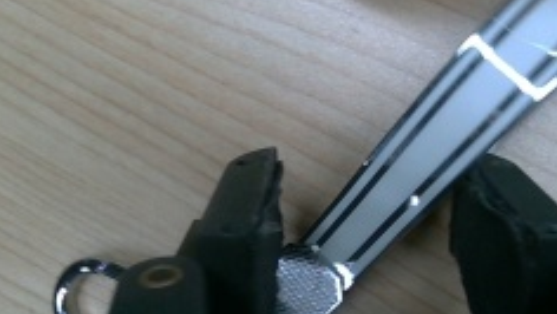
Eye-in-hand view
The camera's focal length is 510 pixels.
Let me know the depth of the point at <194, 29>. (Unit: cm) 12.4 cm.
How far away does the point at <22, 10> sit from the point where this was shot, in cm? 13.7 cm.
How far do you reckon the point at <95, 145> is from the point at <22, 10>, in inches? 1.6 in.
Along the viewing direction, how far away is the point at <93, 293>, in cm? 12.8 cm.
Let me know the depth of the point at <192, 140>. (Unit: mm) 123 mm.
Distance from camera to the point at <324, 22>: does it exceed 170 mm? No.
